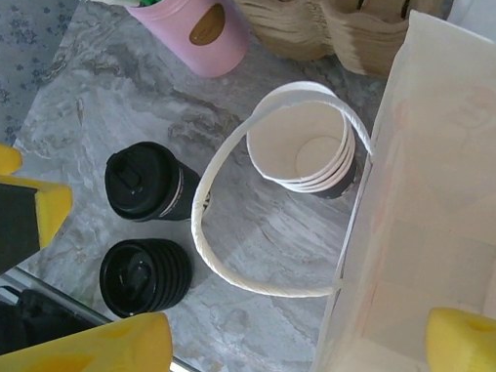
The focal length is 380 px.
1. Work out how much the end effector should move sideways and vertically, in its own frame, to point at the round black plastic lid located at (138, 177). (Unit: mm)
The gripper should go 164mm left and 92mm down.
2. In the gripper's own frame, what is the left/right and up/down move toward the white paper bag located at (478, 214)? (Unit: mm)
It's 196mm right and 128mm down in the gripper's frame.
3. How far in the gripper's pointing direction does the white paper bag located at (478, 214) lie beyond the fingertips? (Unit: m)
Still 0.281m.
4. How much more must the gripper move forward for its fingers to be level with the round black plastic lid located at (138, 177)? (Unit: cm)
29.7cm more.
